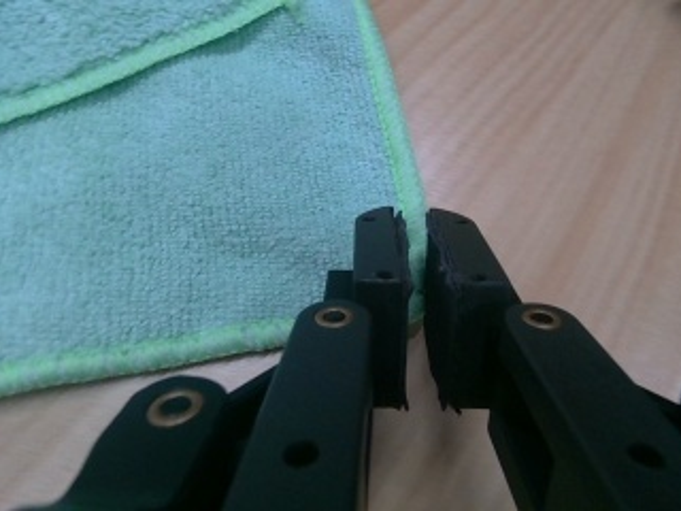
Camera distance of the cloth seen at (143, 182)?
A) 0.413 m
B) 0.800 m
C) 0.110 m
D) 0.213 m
C
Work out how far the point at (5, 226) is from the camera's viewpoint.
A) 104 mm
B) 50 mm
A
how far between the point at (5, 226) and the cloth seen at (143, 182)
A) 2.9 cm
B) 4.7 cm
A
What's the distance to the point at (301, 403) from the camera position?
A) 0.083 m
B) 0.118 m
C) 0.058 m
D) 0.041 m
C
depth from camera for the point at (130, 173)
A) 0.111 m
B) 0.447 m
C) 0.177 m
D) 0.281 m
A
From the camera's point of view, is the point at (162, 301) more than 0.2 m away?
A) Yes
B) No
B
